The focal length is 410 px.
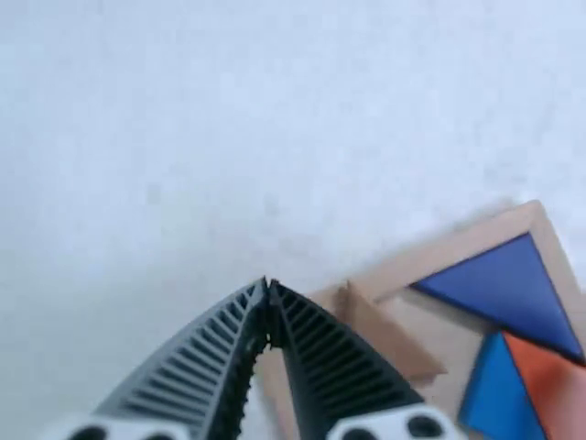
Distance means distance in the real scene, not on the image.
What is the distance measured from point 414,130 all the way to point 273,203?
0.064 metres

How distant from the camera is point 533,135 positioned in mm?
167

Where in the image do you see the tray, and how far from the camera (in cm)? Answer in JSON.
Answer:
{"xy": [439, 243], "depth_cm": 15.1}

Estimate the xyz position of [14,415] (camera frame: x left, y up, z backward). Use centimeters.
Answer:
(9.8, -6.8, -14.4)

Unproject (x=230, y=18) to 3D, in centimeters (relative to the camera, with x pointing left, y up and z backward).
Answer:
(2.6, 8.3, -17.0)

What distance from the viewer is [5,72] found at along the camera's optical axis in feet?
0.539

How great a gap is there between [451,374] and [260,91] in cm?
12.9

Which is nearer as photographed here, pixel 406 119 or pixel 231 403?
pixel 231 403

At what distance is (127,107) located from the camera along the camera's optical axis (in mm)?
164

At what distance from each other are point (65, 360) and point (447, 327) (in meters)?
0.138

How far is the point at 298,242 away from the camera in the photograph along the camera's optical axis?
0.517 feet

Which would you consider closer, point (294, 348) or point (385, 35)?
point (294, 348)

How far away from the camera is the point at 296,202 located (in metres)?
0.160

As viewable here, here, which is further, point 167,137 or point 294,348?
point 167,137

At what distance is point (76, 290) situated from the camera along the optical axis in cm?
15.2

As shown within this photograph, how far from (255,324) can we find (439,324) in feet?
0.258

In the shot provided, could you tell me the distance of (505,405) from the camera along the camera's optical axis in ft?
0.462

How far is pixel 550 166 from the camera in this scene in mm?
165
